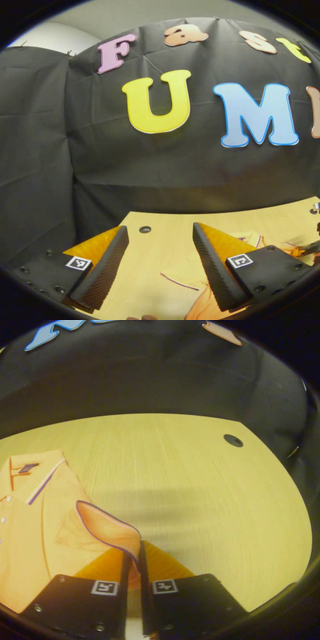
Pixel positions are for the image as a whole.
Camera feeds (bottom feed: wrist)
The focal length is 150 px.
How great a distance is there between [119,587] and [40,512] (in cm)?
16.3

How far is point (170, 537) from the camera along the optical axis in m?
0.15

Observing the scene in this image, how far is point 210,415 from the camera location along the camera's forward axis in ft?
1.39

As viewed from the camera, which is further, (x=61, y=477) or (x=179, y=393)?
(x=179, y=393)

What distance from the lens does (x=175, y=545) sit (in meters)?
0.14

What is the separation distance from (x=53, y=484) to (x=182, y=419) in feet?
1.19

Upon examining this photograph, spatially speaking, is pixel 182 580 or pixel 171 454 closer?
pixel 182 580

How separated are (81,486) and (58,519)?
0.210 feet

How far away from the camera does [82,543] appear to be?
0.13 meters

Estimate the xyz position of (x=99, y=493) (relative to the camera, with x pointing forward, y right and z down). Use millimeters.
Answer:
(180, -81, 20)

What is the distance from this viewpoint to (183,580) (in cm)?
6.7

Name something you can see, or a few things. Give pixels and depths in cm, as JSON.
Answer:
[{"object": "wooden table", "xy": [203, 489], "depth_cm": 20.5}, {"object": "orange polo shirt", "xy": [26, 532], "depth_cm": 11.2}, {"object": "shirt sleeve", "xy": [108, 526], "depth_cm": 14.8}]

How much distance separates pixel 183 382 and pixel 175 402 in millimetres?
77

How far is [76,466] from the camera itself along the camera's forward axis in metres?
0.21

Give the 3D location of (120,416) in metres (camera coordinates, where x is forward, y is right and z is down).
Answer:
(0.363, -0.105, -0.210)

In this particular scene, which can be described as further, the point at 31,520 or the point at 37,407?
the point at 37,407

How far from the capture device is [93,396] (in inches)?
11.73

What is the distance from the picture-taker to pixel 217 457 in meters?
0.26
